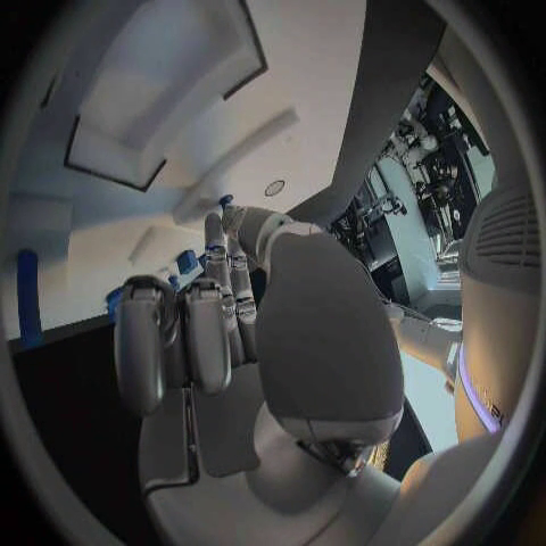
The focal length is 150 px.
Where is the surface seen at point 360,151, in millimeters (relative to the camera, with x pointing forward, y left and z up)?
(167, -126, 134)

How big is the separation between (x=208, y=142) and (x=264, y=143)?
3.7 centimetres

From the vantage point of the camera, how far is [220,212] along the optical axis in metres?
0.130

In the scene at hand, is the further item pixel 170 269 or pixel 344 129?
pixel 170 269

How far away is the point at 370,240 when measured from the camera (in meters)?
1.303

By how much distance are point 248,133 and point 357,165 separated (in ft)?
0.712

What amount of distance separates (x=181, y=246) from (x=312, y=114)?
156 millimetres

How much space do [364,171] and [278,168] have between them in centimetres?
23.4

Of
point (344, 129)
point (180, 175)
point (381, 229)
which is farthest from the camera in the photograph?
point (381, 229)

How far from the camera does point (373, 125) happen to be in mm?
121

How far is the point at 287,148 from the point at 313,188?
0.380ft

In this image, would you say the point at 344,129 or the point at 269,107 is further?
the point at 344,129

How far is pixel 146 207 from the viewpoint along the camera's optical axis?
8.0 centimetres

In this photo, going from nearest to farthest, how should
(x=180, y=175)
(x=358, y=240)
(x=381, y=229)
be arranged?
(x=180, y=175), (x=358, y=240), (x=381, y=229)

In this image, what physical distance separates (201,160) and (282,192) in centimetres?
10.8

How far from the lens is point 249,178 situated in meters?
0.113

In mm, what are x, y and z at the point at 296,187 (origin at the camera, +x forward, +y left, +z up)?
(176, -32, 83)

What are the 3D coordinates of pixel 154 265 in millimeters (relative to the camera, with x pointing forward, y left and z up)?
(150, 136, 6)

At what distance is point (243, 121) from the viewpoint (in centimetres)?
7.0

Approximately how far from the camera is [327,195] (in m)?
0.269

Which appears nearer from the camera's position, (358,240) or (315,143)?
(315,143)

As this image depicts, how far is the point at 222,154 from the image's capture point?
0.274ft

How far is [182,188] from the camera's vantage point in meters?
0.089
